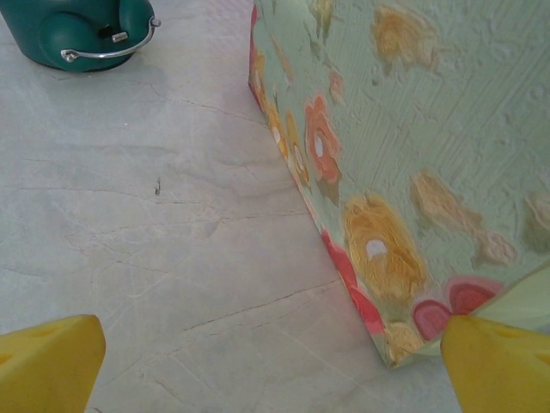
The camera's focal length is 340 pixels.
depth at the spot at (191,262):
6 in
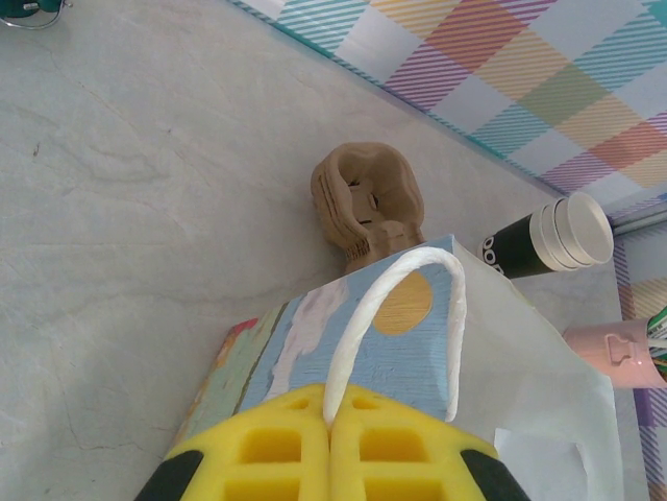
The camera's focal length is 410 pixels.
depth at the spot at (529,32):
20 in
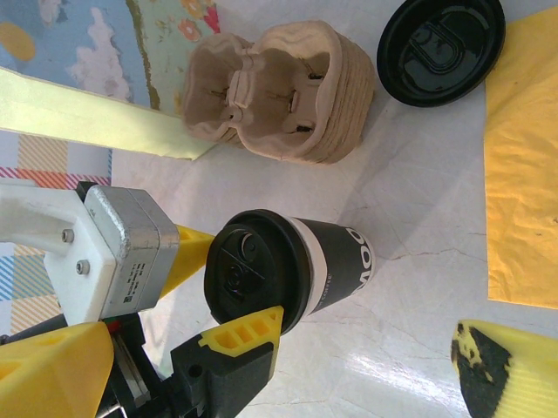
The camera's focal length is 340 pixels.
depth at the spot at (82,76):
13 in
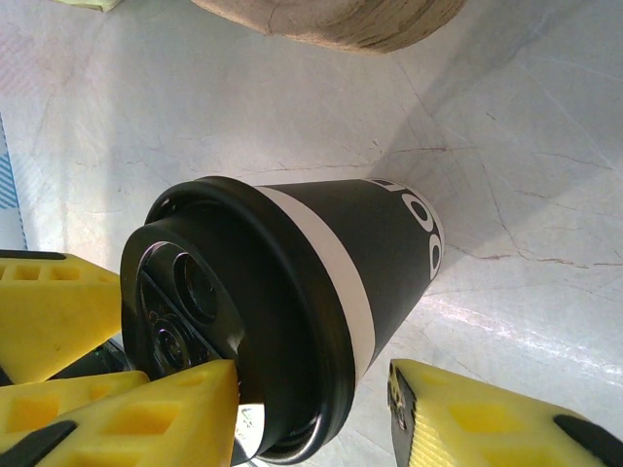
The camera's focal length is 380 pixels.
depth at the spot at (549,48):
6 in
